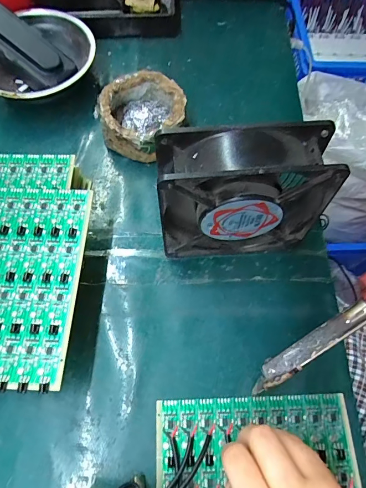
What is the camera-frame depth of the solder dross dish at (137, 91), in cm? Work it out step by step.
Opposite edges: (141, 69), (141, 163)
Actual span across the view ≈ 9.3 cm
Span in the image = 163 − 69 = 94 px
Focal length ≈ 350 px
Depth = focal length × actual span ÷ span in the image = 350 × 9.3 ÷ 94 = 34.6 cm
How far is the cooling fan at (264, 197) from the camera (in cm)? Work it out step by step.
Opposite edges: (158, 175), (349, 175)
Actual span across the view ≈ 14.7 cm
Span in the image = 349 − 158 = 191 px
Depth = focal length × actual span ÷ span in the image = 350 × 14.7 ÷ 191 = 26.9 cm
